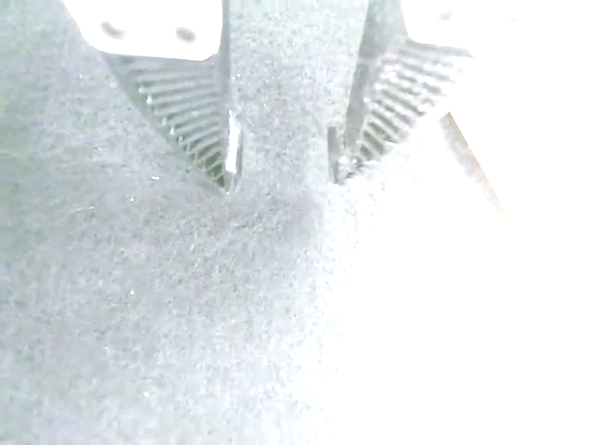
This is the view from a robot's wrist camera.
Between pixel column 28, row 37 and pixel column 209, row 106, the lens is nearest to pixel column 209, row 106.
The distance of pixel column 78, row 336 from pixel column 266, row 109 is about 8.6 centimeters.
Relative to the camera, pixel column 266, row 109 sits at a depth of 13.6 centimeters.
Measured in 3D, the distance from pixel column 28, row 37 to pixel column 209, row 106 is 9.2 centimeters.
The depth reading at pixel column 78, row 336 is 11.4 centimeters.
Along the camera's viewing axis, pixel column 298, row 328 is 11.8 centimeters out.
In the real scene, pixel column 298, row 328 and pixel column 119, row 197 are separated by 6.5 centimeters, point to point.
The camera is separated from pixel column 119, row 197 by 12.5 centimeters.
